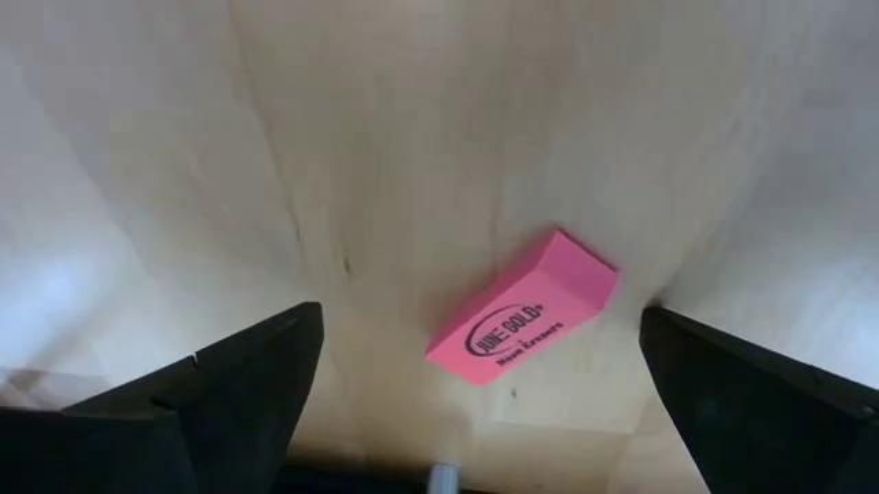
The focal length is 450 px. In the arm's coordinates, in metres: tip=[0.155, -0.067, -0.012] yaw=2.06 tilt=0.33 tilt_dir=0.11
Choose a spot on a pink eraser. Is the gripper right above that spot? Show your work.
Pink eraser: at (522, 319)
Spot straight below the gripper: (484, 329)
Offset right in the image ≈ 0.009 m
Offset up in the image ≈ 0.006 m
Image right, in the arm's axes = (cos(yaw), sin(yaw)) = (cos(2.06), sin(2.06)) = (-0.470, 0.883)
Image up, in the arm's axes = (-sin(yaw), cos(yaw)) = (-0.883, -0.470)
Move = offset right · image right + offset up · image up = 0.009 · (-0.470, 0.883) + 0.006 · (-0.883, -0.470) = (-0.010, 0.005) m
Target = tip + move = (0.155, -0.067) + (-0.010, 0.005) = (0.145, -0.062) m
Distance to move = √((-0.010)² + 0.005²) = 0.011 m
Lined up (within 0.02 m)? 0.011 < 0.02, so yes
